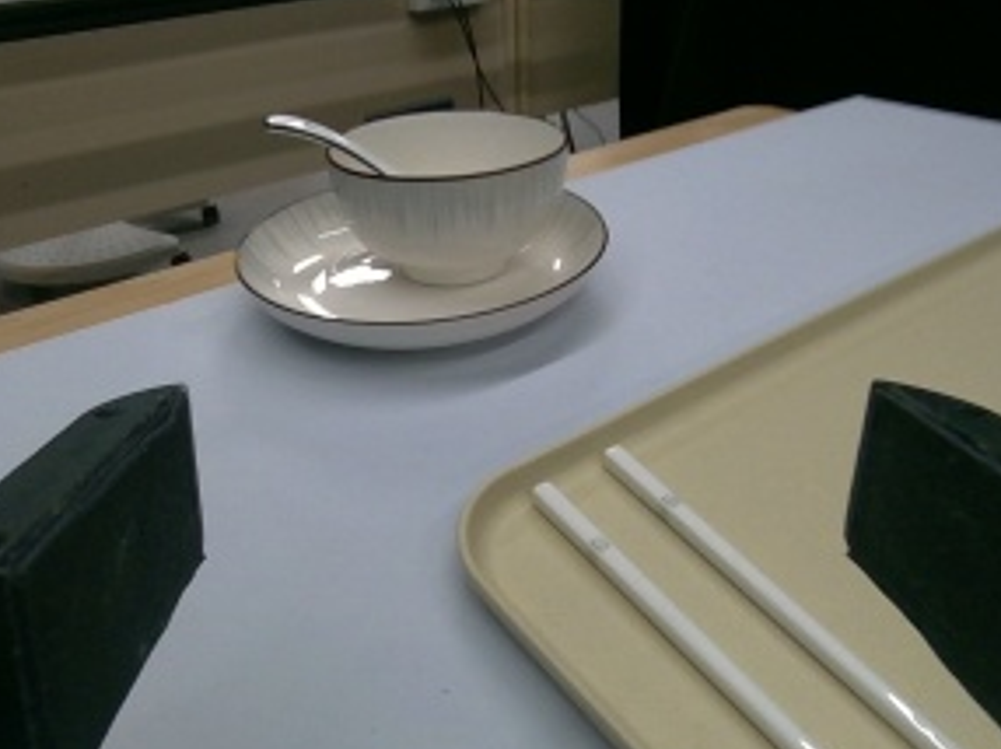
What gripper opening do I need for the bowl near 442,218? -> Close to 10.0 centimetres.
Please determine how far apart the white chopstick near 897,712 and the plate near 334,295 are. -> About 28.2 centimetres, straight-line.
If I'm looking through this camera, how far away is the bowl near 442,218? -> Estimated at 32.4 centimetres.
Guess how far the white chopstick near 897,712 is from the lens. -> I'd say 17.7 centimetres.
